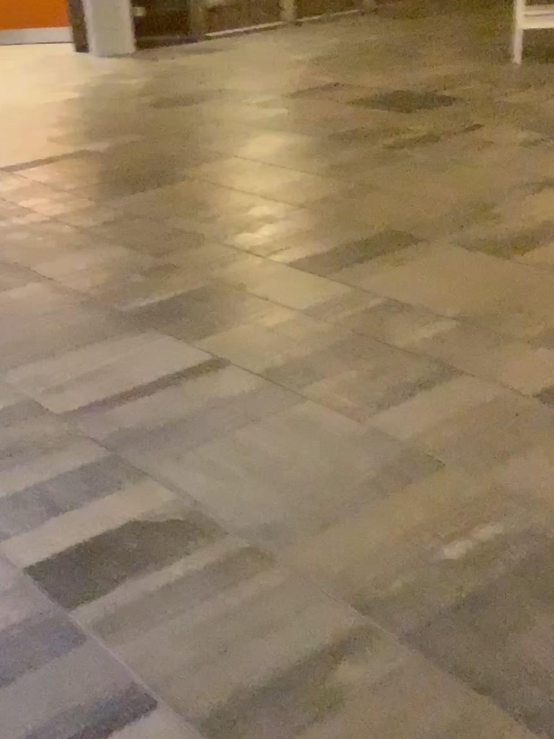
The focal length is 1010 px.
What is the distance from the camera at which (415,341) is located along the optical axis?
3384 millimetres

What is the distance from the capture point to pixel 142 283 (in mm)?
4078

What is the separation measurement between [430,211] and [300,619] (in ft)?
10.1

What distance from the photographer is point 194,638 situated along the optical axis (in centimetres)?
203

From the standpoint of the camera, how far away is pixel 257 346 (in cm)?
343

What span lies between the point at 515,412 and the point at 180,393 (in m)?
1.00

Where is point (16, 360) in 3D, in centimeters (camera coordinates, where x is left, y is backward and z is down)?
(88, -343, -3)

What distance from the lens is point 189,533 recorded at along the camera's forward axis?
2397mm

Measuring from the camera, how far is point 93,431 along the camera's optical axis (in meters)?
2.91

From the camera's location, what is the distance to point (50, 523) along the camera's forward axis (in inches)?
96.7

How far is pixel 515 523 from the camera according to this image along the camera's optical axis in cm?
237

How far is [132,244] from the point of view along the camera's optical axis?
4548 mm

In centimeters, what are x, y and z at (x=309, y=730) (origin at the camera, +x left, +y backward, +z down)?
(-6, -179, 65)

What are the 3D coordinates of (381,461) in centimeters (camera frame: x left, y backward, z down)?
(-28, -267, 24)
